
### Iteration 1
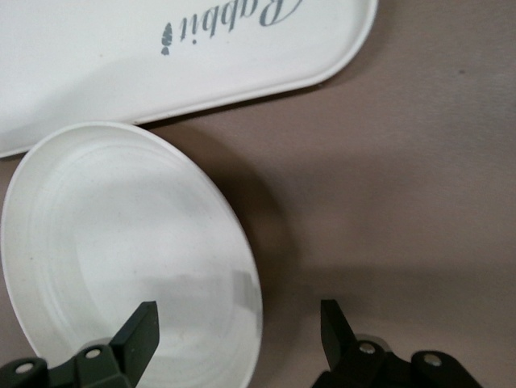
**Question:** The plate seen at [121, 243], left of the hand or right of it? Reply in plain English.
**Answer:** Left, no doubt.

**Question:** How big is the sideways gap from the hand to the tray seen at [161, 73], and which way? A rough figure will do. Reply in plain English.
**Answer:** Estimate: 44 mm left.


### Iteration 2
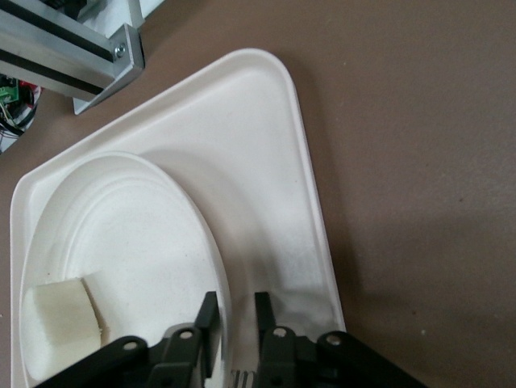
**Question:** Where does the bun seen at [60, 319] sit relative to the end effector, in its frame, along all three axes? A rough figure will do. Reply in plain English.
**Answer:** 124 mm left, 29 mm down and 45 mm forward in the hand's frame.

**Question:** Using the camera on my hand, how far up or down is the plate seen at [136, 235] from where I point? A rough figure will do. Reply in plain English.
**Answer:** Move 26 mm up.

